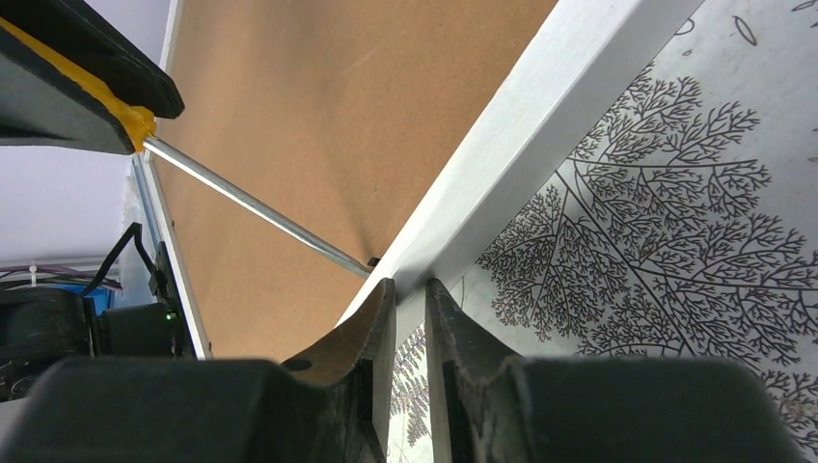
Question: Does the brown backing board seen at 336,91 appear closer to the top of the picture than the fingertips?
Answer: yes

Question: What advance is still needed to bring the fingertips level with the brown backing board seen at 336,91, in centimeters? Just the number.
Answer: 8

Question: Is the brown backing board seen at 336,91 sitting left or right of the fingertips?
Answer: left

